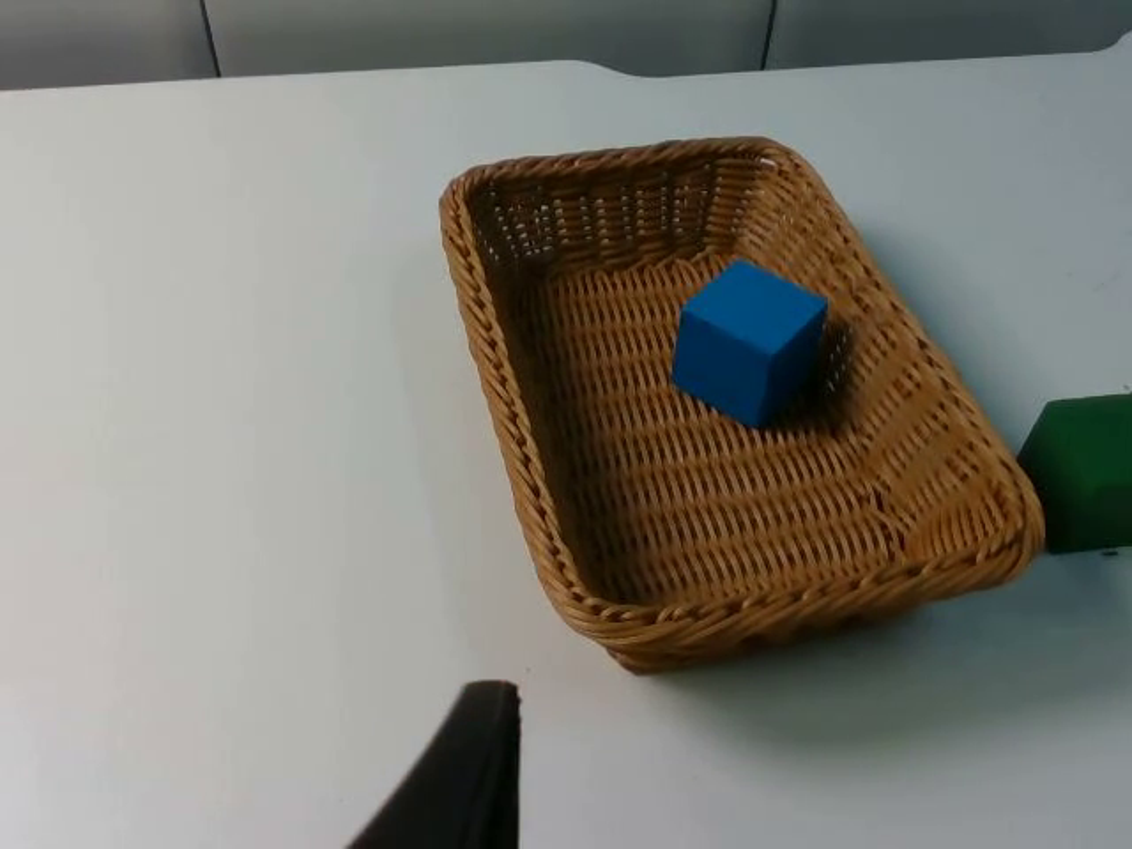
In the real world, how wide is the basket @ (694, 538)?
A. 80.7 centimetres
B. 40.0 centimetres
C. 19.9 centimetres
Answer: C
